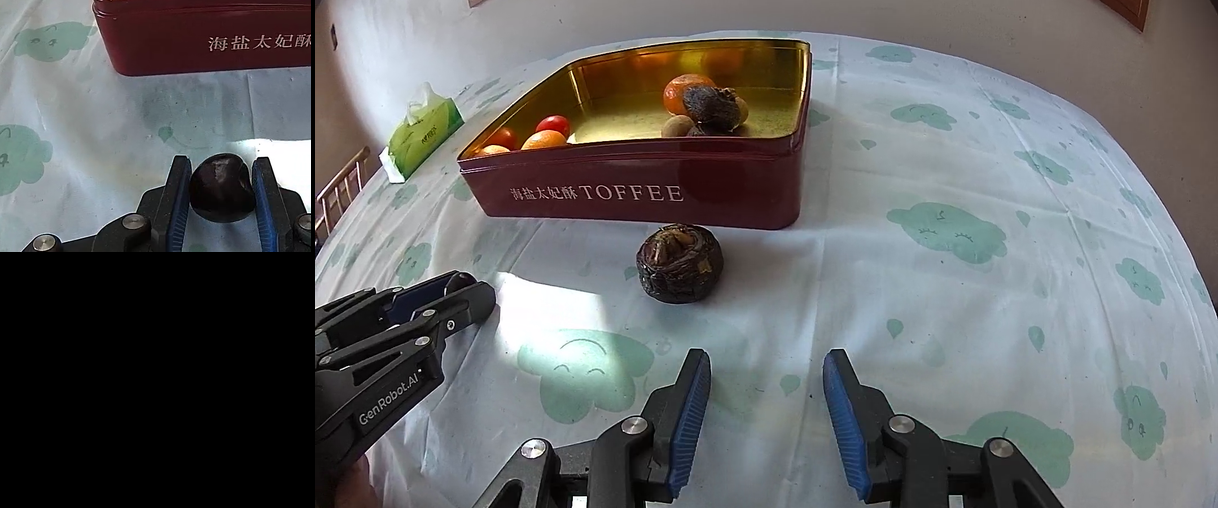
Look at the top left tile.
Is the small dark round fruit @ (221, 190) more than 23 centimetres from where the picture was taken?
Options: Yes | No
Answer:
No
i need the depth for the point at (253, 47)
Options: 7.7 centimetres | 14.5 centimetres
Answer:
14.5 centimetres
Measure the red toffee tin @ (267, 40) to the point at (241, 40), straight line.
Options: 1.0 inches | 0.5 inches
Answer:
0.5 inches
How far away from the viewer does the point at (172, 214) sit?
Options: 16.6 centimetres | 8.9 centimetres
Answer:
8.9 centimetres
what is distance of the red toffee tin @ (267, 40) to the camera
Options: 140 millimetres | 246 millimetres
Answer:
140 millimetres
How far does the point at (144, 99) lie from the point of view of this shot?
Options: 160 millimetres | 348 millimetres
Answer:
160 millimetres
